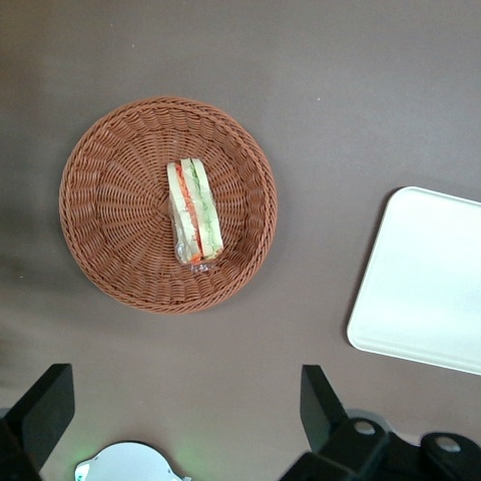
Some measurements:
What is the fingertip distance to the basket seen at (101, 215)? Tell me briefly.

Distance from the fingertips to the basket seen at (101, 215): 44.6cm.

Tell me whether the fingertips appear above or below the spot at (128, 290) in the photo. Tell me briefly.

The fingertips appear below the spot at (128, 290) in the photo.

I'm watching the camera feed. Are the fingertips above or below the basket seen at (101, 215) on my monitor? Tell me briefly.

In the camera image, the fingertips are below the basket seen at (101, 215).

